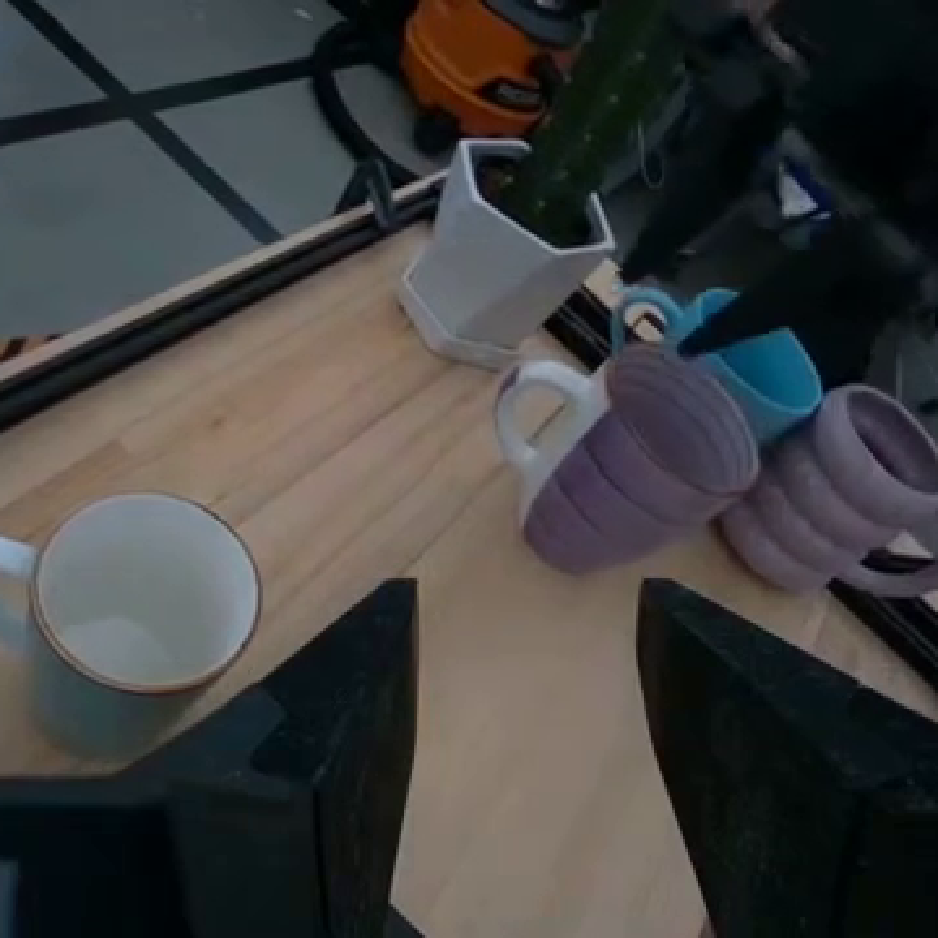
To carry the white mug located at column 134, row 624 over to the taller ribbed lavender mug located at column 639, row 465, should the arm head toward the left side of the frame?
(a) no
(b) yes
(a) no
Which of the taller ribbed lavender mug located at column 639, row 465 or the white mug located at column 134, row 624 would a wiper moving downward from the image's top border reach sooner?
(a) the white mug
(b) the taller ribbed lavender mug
(b) the taller ribbed lavender mug
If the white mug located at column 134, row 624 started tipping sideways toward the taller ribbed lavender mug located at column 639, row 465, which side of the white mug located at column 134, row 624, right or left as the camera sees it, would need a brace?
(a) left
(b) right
(b) right
